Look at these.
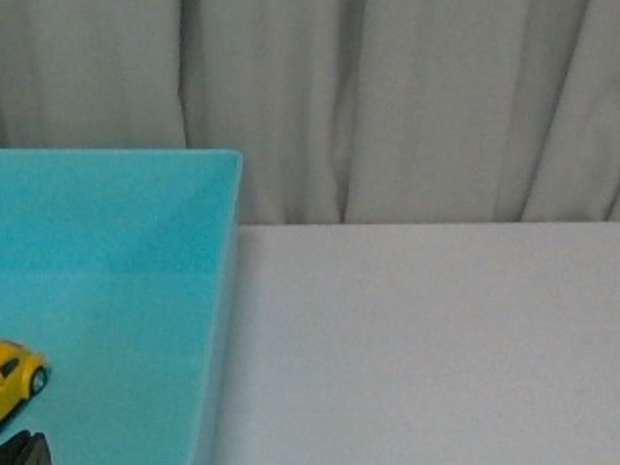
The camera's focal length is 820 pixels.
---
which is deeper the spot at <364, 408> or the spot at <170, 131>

Between the spot at <364, 408> and the spot at <170, 131>, the one lying at greater depth is the spot at <170, 131>.

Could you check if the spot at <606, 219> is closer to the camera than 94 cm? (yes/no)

yes

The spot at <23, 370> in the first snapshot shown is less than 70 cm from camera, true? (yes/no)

yes

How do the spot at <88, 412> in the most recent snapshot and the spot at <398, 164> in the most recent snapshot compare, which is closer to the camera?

Of the spot at <88, 412> in the most recent snapshot and the spot at <398, 164> in the most recent snapshot, the camera is closer to the spot at <88, 412> in the most recent snapshot.

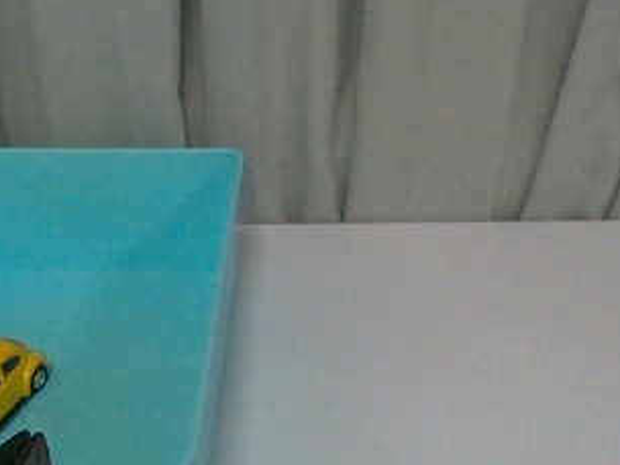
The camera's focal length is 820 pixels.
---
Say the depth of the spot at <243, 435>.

From the viewpoint of this photo, the spot at <243, 435> is 47.3 cm away.

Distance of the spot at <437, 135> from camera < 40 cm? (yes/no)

no

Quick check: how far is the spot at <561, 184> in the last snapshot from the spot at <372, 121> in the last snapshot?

The spot at <372, 121> in the last snapshot lies at a distance from the spot at <561, 184> in the last snapshot of about 15.9 cm.

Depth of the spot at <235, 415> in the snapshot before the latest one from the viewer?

The spot at <235, 415> in the snapshot before the latest one has a depth from the camera of 49.6 cm.

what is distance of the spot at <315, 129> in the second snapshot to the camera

Measured from the camera, the spot at <315, 129> in the second snapshot is 60.1 cm away.

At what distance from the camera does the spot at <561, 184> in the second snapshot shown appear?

The camera is separated from the spot at <561, 184> in the second snapshot shown by 63.4 cm.

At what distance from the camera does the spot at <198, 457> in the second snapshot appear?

The distance from the camera to the spot at <198, 457> in the second snapshot is 32.0 cm.

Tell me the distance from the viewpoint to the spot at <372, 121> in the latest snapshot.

From the look of it, the spot at <372, 121> in the latest snapshot is 60.0 cm from the camera.

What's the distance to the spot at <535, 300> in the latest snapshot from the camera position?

From the lens, the spot at <535, 300> in the latest snapshot is about 65.2 cm away.

